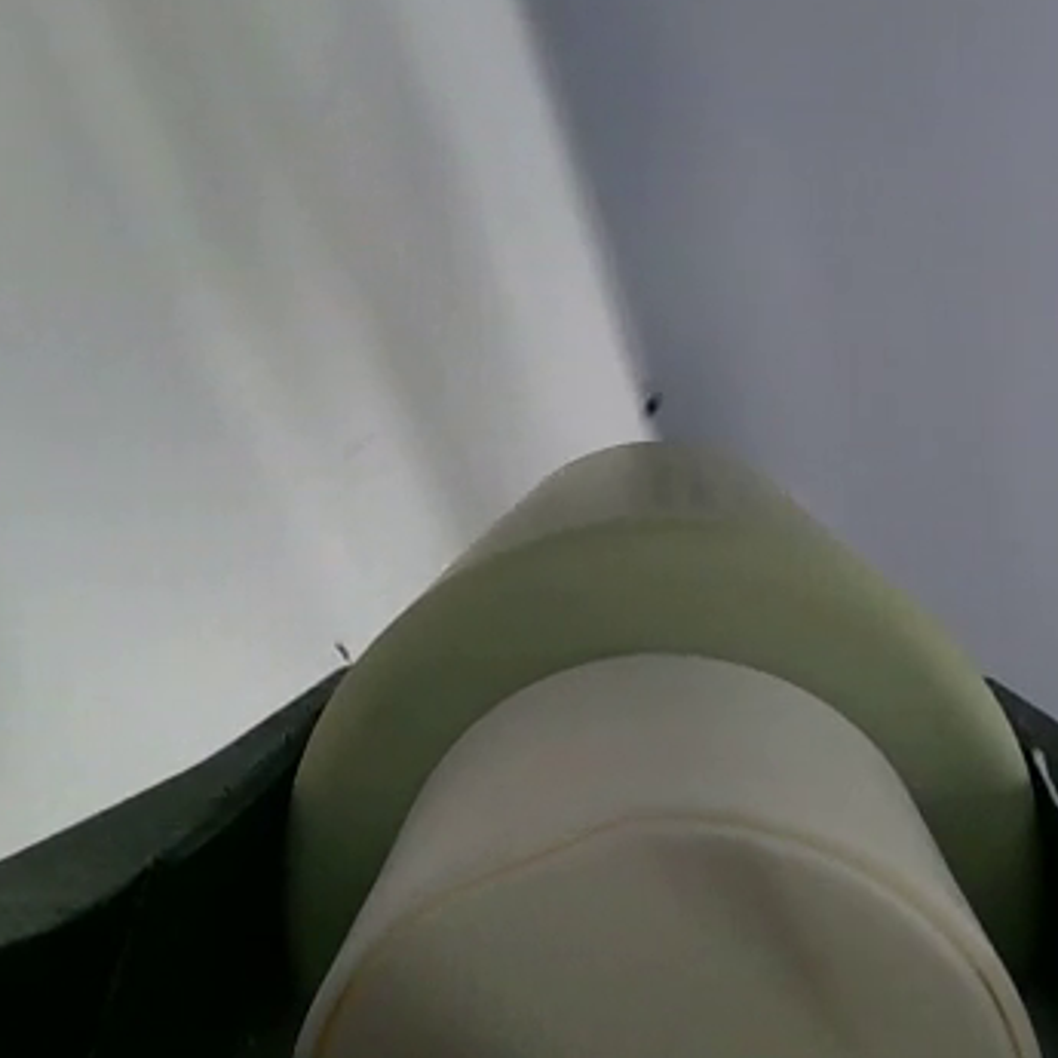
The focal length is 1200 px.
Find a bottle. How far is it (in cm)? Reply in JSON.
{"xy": [676, 722], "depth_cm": 8.6}
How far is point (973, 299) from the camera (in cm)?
67.4
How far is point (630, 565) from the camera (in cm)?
10.1
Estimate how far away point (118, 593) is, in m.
0.311
